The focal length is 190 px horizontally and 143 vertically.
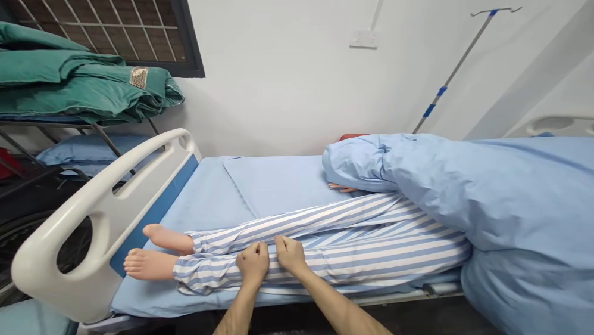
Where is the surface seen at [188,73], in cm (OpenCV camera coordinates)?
(-66.6, -74.5, 119.1)

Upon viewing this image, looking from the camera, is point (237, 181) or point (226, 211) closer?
point (226, 211)

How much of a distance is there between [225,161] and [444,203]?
0.969 meters

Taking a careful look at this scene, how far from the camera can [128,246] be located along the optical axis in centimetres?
45.0

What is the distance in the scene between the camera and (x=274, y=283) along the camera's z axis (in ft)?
1.322

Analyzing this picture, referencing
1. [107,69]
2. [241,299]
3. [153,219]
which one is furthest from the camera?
[107,69]

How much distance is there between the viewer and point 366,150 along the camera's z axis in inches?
29.34

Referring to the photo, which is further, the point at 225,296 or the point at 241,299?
the point at 225,296

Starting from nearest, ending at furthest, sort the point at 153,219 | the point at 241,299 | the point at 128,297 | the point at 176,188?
1. the point at 241,299
2. the point at 128,297
3. the point at 153,219
4. the point at 176,188

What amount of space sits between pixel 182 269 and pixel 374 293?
51.4cm

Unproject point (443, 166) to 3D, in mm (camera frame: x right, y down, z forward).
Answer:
(388, 1, 522)

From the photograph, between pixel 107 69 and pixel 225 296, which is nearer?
pixel 225 296

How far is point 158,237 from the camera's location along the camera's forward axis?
1.308 ft

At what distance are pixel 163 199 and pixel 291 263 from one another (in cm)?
56.3

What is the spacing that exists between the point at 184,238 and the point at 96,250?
0.184 metres

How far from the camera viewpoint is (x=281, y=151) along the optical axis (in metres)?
1.637

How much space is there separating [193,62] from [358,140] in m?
1.162

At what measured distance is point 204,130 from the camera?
146.4 cm

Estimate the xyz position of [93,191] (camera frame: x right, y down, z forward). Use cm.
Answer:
(-46.2, 7.0, 38.7)

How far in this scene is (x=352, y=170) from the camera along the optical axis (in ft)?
2.432

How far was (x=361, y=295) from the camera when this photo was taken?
477 millimetres

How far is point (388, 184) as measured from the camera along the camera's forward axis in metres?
0.704

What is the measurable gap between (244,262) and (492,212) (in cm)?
54.2
